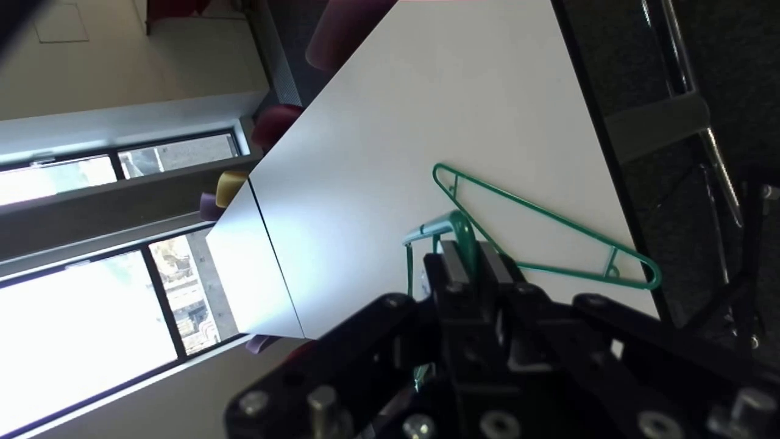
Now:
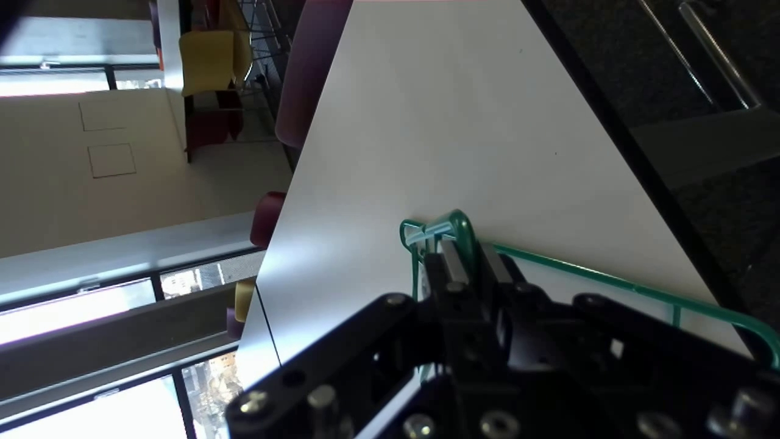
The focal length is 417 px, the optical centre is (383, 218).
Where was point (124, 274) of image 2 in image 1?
[80, 150]
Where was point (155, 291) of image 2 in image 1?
[115, 168]
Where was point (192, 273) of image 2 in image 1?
[153, 152]
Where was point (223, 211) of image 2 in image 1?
[188, 93]
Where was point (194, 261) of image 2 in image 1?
[154, 140]
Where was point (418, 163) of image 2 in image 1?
[458, 126]
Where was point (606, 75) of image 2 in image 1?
[589, 30]
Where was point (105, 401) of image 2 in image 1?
[76, 271]
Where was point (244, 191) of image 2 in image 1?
[208, 73]
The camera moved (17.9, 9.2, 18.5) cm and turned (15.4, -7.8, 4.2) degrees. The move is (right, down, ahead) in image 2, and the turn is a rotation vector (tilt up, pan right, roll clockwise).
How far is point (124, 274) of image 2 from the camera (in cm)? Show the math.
Match in image 1: (80, 150)
Lens distortion: small
With the camera's turn undone = (80, 150) rotated by (-15.4, 7.8, -4.2) degrees = (160, 282)
Shift in x = 160 - 124 = 36 px
Pixels from centre = 160 - 383 = -223 px
Depth = (focal length · move right - pixels from centre · move ahead) / shift = (417 · 17.9 - (-223) · 18.5) / 36 = (7464.3 - (-4125.5)) / 36 = 11589.8 / 36 = 321.9 cm
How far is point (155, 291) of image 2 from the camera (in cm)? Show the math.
Match in image 1: (115, 168)
Lens distortion: small
With the camera's turn undone = (115, 168) rotated by (-15.4, 7.8, -4.2) degrees = (188, 297)
Shift in x = 188 - 155 = 33 px
Pixels from centre = 188 - 383 = -195 px
Depth = (focal length · move right - pixels from centre · move ahead) / shift = (417 · 17.9 - (-195) · 18.5) / 33 = (7464.3 - (-3607.5)) / 33 = 11071.8 / 33 = 335.5 cm
